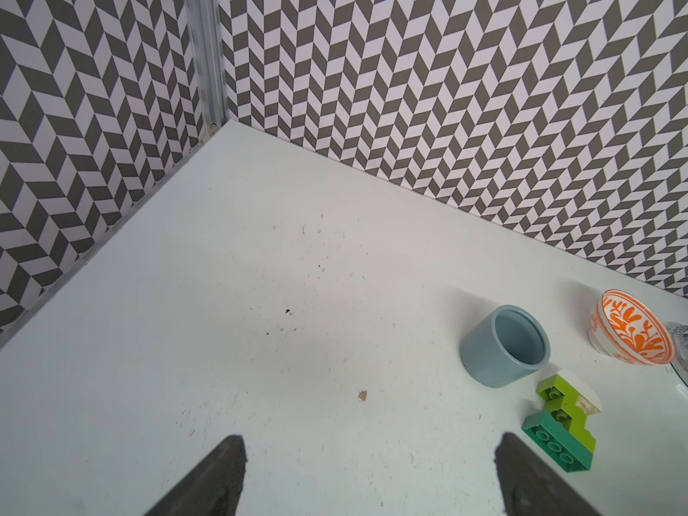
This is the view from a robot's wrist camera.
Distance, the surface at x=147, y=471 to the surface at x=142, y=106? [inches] ~16.1 inches
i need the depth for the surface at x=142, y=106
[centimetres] About 41.2 centimetres.
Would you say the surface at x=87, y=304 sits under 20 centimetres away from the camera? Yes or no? no
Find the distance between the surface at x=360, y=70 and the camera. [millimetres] It's about 472 millimetres away.
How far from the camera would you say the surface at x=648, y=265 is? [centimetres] Around 56.3 centimetres.
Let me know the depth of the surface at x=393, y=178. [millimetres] That's 575 millimetres.
